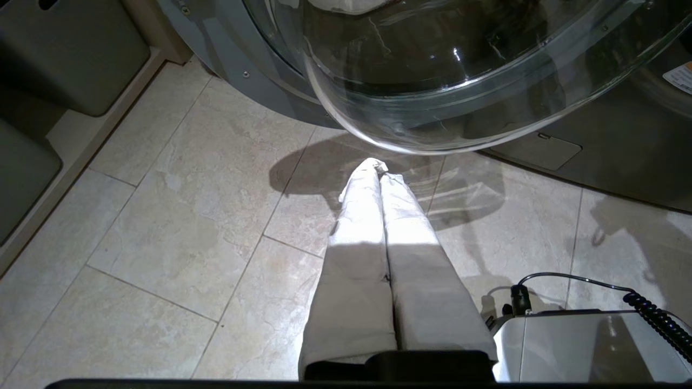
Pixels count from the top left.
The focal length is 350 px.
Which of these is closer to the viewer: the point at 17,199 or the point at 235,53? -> point at 235,53
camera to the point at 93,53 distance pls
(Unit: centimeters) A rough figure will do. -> 79
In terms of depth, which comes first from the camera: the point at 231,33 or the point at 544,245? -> point at 231,33
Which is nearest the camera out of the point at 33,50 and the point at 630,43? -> point at 630,43
